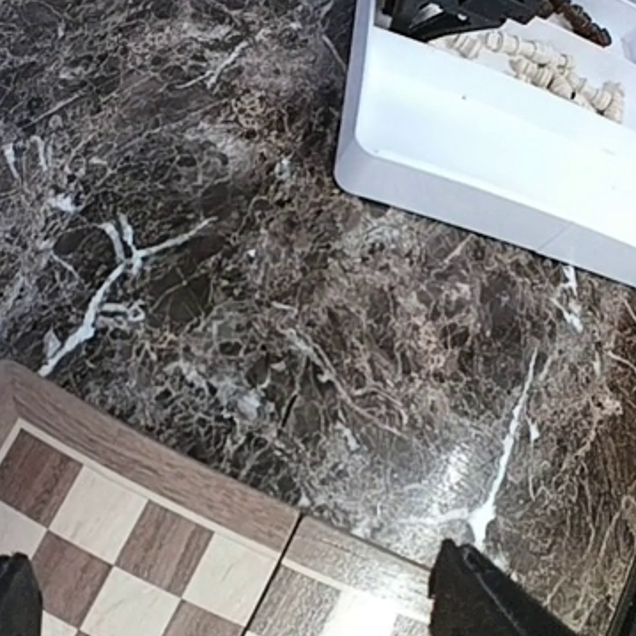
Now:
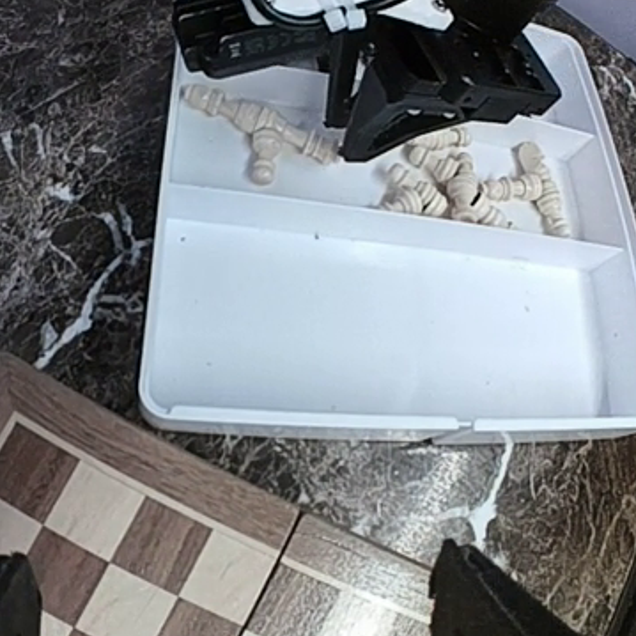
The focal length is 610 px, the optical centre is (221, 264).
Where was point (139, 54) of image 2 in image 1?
[137, 66]
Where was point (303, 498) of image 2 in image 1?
[304, 501]
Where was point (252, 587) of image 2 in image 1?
[254, 588]
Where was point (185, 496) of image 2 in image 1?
[187, 500]
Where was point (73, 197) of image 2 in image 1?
[74, 208]
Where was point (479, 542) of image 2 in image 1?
[478, 543]
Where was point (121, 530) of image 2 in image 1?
[124, 534]
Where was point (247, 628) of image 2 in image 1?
[249, 629]
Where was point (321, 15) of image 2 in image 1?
moved
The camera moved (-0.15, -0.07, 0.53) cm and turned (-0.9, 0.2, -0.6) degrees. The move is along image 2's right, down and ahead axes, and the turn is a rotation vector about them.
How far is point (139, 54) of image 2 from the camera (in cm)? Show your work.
In image 1: (137, 66)
Lens distortion: too large to triangulate
Depth by eye ≈ 34.3 cm
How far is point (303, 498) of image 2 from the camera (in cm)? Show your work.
In image 1: (304, 501)
Lens distortion: too large to triangulate
Depth by eye ≈ 25.9 cm
